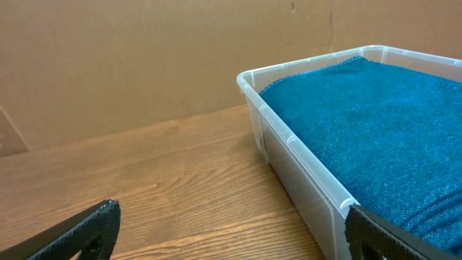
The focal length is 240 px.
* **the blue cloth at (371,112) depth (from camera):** 247 mm.
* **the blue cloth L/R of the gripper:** Right.
